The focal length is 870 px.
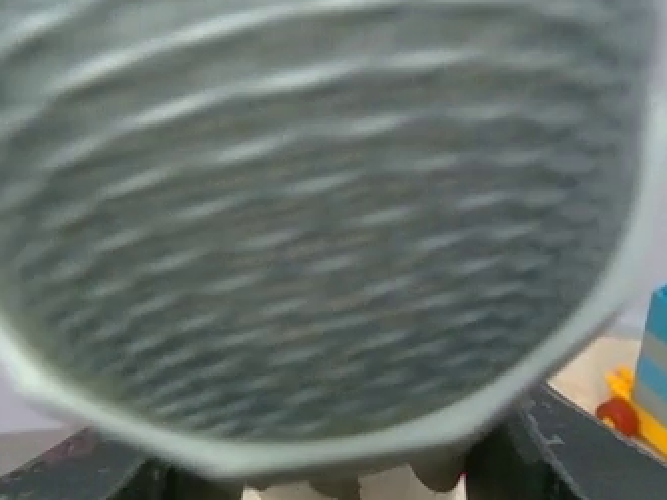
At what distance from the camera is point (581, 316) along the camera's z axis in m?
0.077

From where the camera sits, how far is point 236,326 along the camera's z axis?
6.8 centimetres

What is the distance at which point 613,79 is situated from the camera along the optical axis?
0.062 m

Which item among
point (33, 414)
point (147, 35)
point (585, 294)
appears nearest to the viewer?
point (147, 35)

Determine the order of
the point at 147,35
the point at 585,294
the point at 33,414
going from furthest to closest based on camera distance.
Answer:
the point at 33,414 → the point at 585,294 → the point at 147,35

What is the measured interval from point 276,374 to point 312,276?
0.011m

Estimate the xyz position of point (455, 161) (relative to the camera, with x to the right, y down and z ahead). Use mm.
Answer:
(8, -6, 60)

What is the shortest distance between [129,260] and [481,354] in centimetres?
3.0

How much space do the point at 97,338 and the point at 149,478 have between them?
0.072ft

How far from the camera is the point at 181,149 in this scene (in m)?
0.057

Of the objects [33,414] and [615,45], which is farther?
[33,414]

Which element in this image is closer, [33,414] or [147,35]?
[147,35]

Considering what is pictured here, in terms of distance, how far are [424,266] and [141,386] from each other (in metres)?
0.025

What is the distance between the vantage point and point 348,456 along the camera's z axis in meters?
0.079

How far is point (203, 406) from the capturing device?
7.4 centimetres

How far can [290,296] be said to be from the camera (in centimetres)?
6.6

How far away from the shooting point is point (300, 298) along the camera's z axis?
66mm

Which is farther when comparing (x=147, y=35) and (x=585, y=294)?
(x=585, y=294)

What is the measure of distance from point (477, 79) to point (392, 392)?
1.17 inches

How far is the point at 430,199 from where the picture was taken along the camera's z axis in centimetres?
6.1

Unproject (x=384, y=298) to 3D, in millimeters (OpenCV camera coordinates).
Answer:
(4, 4, 67)

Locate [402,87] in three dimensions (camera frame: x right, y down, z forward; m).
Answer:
(0.005, -0.010, 0.055)

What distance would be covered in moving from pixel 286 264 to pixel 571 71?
2.4cm
